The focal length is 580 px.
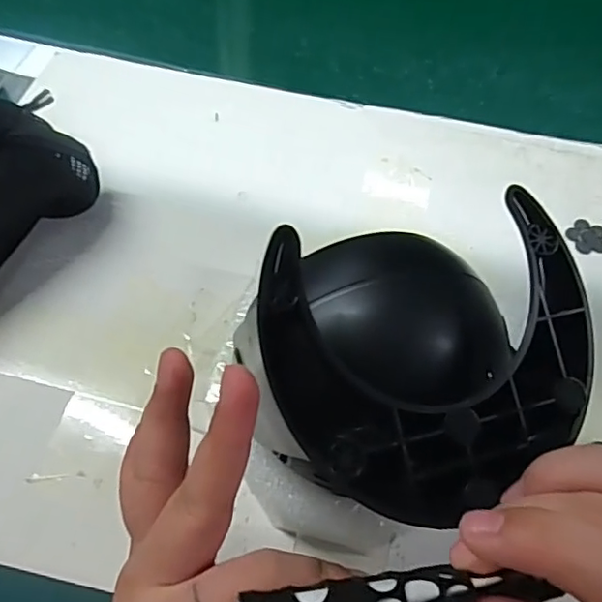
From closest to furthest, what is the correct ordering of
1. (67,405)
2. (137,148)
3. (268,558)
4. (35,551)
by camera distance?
(268,558)
(35,551)
(67,405)
(137,148)

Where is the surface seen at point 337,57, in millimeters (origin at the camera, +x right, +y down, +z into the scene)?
(30, -201, 473)

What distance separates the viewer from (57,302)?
0.34 metres

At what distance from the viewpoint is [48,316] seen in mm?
338

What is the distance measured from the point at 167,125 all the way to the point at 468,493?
1.067ft

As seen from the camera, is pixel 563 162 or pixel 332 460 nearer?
pixel 332 460

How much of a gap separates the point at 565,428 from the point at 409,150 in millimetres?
266

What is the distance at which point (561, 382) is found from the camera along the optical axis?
0.652 ft

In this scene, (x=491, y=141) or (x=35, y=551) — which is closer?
(x=35, y=551)

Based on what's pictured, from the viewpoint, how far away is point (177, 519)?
0.579 feet

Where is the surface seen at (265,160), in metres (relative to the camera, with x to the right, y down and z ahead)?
(-0.025, -0.098, 0.403)

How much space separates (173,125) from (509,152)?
0.796 ft

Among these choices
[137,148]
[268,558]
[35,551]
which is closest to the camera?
[268,558]

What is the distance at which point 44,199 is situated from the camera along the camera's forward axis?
35.5 centimetres

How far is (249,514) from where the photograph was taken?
291 millimetres

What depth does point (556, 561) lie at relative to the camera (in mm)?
138

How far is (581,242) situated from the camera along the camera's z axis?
382mm

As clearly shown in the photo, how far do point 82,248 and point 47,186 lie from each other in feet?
0.14

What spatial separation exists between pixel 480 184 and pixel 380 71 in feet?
0.45

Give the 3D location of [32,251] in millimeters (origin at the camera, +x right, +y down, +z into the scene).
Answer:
(-163, -31, 354)

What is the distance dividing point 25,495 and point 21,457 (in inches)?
0.76

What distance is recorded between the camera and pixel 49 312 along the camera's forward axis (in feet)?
1.12

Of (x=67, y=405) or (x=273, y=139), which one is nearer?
(x=67, y=405)
